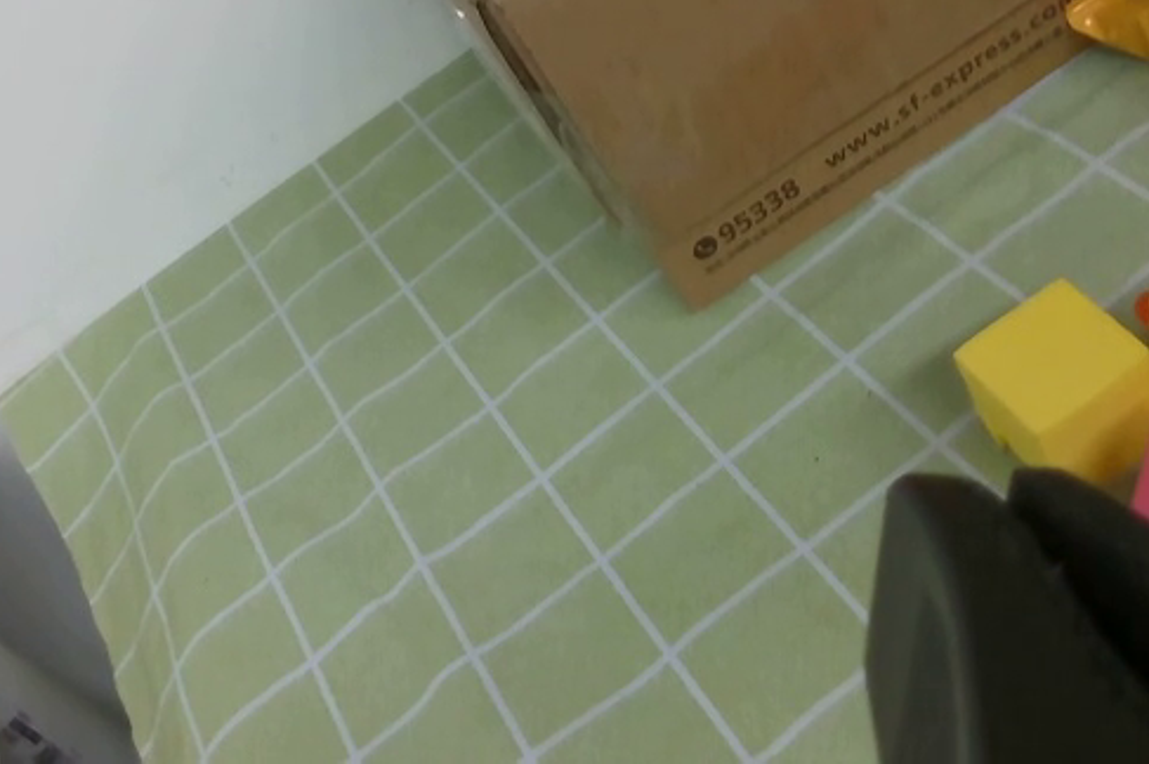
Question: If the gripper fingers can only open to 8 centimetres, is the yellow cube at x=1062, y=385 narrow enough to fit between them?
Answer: yes

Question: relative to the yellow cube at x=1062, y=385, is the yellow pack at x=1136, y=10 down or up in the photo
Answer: up

